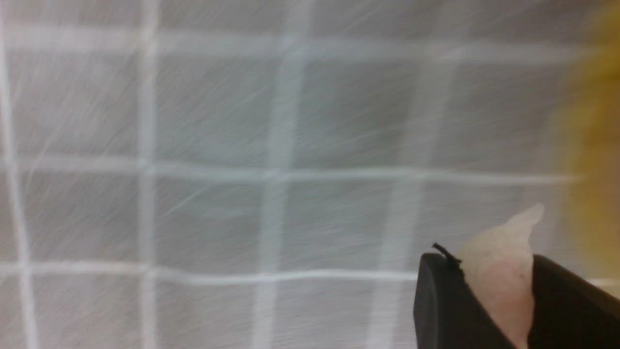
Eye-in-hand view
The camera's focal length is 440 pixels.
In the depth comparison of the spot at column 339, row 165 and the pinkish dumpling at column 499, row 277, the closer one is the pinkish dumpling at column 499, row 277.
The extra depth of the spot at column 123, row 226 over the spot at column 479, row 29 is one inch.
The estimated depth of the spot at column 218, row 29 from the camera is six inches.
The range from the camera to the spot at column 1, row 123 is six inches.
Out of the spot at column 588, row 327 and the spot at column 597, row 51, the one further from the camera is the spot at column 597, row 51.
